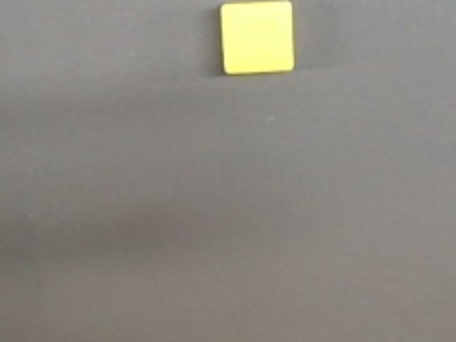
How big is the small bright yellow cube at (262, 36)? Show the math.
Physical size ≈ 5.3 cm
Opposite edges: (222, 39), (293, 35)
Size in pixels = sqrt((293 - 222)^2 + (39 - 35)^2) = 71 px
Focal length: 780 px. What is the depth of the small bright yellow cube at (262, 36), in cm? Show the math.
Depth = focal length * physical size / size in pixels = 780 * 5.3 / 71 = 58.2 cm
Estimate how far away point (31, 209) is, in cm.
63.5
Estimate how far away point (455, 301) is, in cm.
64.6
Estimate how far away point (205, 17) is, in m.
0.595
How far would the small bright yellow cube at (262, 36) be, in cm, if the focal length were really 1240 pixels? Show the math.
Depth = focal length * physical size / size in pixels = 1240 * 5.3 / 71 = 92.6 cm
